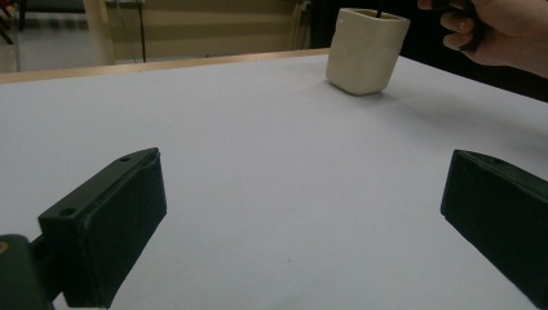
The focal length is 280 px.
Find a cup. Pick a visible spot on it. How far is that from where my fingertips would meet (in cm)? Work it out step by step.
Where the fingertips would meet: at (299, 160), depth ≈ 11.2 cm
Cup: at (365, 52), depth ≈ 38.2 cm
Ahead = object depth - fingertip depth = 38.2 - 11.2 = 27.0 cm
Right of the fingertips ≈ 11.4 cm
Down from the fingertips ≈ -14.3 cm
Straight-line distance = √(ahead² + right² + down²) = √(27.0² + 11.4² + (-14.3)²) = 32.6 cm
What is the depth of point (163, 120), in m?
0.29
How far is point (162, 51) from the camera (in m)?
1.54
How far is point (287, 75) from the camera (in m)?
0.46
